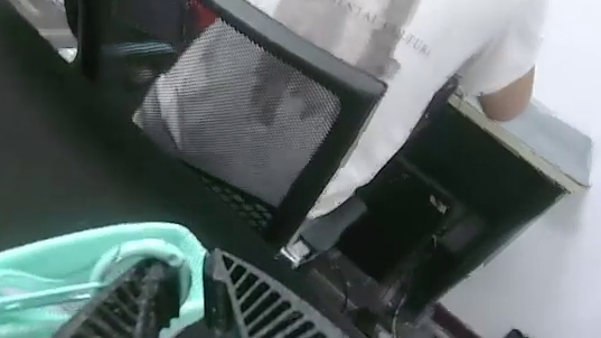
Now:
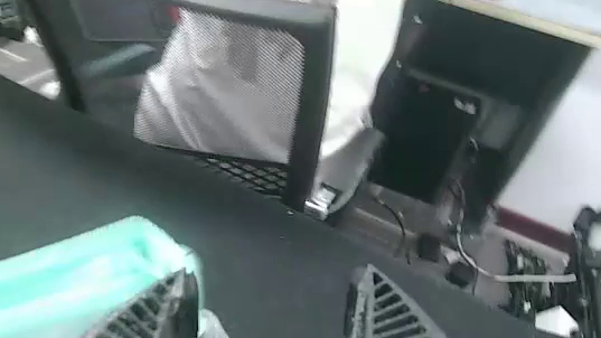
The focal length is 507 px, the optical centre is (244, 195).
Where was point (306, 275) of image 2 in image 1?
out of view
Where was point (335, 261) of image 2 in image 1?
hidden
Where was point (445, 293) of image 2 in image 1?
out of view
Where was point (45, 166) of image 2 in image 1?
[44, 130]
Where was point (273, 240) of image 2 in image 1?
hidden
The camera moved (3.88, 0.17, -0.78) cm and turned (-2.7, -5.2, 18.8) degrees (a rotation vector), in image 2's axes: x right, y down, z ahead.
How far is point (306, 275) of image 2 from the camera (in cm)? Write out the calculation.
Same point in image 1: out of view, so can't triangulate
Depth ~ 43.5 cm
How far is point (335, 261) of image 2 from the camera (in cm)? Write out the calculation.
Same point in image 1: hidden, so can't triangulate
Depth ~ 45.0 cm
